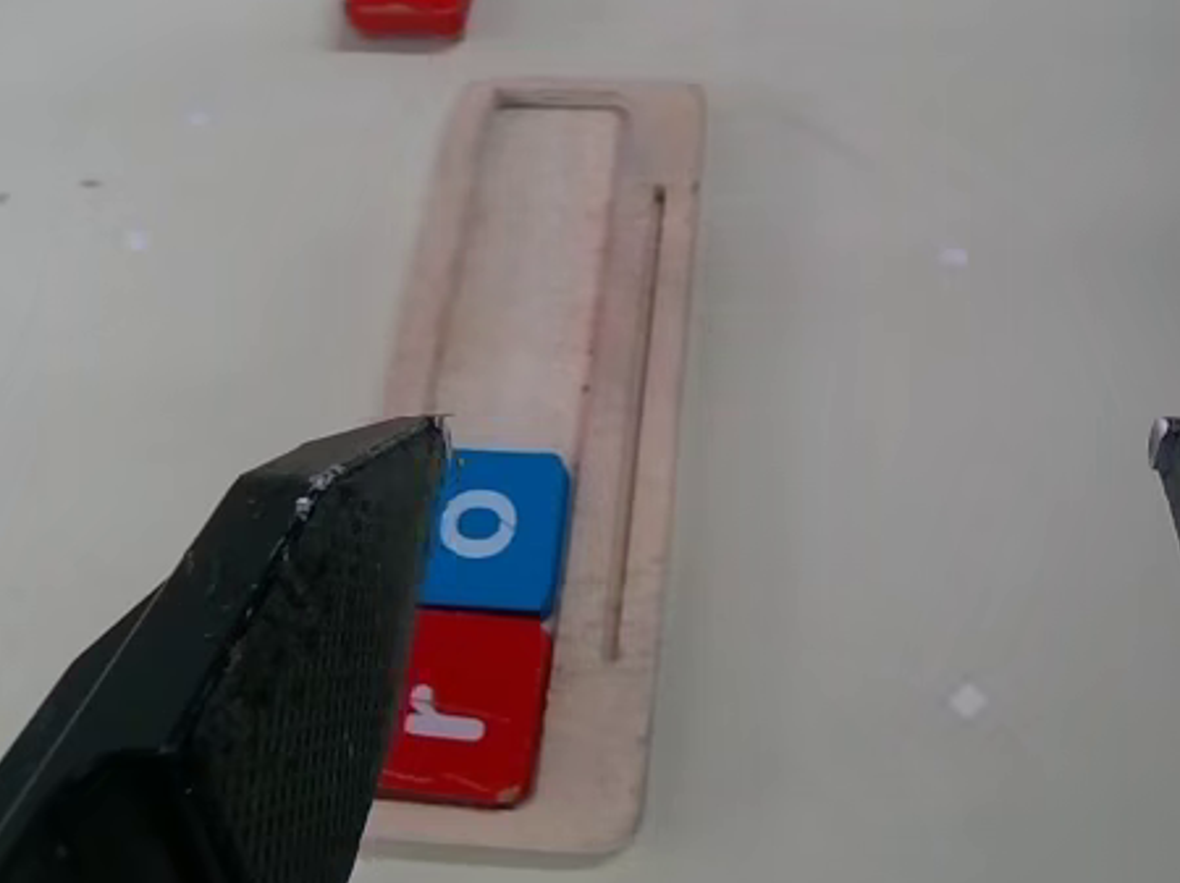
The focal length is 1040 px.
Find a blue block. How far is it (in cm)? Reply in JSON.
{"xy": [502, 517], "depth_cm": 19.3}
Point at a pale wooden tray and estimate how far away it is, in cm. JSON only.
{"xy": [546, 294], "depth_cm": 22.0}
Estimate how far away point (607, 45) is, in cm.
25.4
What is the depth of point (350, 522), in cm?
7.9
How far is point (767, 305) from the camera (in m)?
0.221
